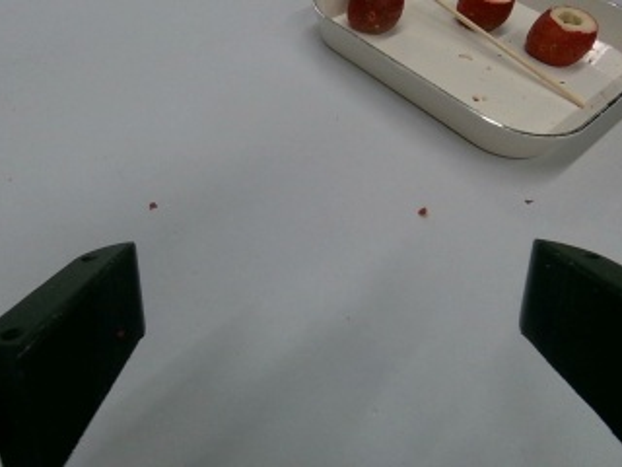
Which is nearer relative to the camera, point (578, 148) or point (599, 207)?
point (599, 207)

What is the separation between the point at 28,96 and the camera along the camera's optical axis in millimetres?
179

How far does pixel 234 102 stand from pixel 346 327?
0.117 meters

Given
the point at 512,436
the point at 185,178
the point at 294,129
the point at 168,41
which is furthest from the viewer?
the point at 168,41

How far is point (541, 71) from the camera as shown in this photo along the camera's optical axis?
222 millimetres

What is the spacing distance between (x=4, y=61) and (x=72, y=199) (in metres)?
0.102

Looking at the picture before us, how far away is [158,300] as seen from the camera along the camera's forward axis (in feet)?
0.426

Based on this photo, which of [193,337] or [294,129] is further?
[294,129]

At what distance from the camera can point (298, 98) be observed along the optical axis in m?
0.197

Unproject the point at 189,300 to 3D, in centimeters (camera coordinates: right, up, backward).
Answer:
(-3.8, -2.1, -13.1)

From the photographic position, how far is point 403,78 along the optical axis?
193 mm

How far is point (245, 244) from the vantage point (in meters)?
0.146

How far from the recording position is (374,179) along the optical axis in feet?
0.561

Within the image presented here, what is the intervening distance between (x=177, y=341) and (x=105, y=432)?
0.029 m

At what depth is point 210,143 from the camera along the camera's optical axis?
174mm

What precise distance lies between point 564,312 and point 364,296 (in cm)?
6.7

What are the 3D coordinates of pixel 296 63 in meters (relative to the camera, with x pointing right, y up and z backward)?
(-0.008, 0.087, -0.214)

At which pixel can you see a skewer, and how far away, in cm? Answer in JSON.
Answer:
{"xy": [508, 51], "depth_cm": 23.2}
